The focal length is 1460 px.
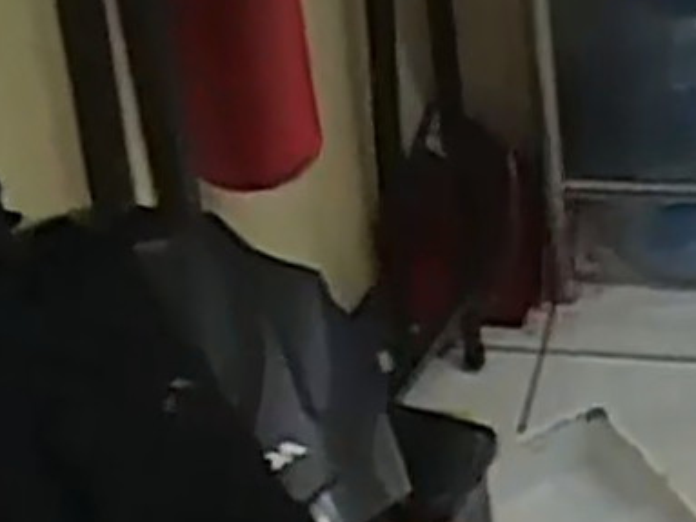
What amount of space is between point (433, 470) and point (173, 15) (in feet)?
1.822

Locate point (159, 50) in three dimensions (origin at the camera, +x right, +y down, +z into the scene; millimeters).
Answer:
(-176, -196, 1351)

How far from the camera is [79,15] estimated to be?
1.098m

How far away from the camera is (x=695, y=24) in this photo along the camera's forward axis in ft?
5.260

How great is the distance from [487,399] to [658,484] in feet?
1.125

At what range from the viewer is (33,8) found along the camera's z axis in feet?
3.546

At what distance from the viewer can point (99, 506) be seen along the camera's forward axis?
0.638 m

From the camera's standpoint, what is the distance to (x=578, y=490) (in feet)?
4.906

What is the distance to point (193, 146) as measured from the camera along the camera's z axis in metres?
1.506

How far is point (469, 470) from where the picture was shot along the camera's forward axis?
924mm

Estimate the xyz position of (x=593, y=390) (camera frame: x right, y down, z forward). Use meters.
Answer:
(0.299, 0.157, 1.781)

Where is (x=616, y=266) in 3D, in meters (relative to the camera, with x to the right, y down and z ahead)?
(0.336, 0.007, 1.812)

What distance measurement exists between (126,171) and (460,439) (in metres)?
0.388

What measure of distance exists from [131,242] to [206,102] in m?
0.699

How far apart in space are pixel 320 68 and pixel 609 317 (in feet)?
1.577

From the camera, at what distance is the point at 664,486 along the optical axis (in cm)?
151.0

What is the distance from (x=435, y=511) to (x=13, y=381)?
13.35 inches

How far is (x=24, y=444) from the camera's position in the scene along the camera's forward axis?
2.090ft
